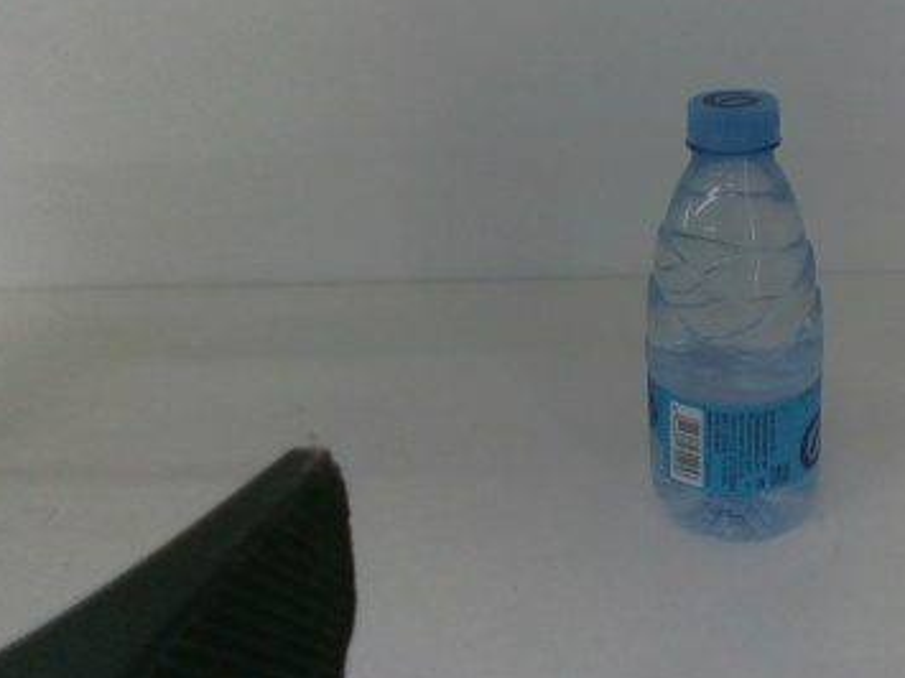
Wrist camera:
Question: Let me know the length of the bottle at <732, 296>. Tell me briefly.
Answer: Roughly 16.2 centimeters.

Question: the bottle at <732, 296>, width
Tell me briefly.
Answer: Roughly 6.1 centimeters.

